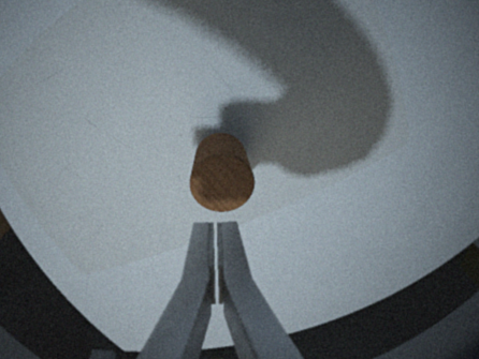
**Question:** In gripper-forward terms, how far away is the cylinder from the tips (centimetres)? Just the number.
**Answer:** 4.7

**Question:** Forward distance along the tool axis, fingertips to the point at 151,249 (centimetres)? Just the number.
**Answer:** 9.5

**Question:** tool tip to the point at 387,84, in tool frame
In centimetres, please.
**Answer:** right: 14.3 / up: 6.6 / forward: 9.3

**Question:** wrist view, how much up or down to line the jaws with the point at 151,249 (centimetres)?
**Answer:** down: 9.2

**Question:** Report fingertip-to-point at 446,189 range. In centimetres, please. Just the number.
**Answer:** 29.9

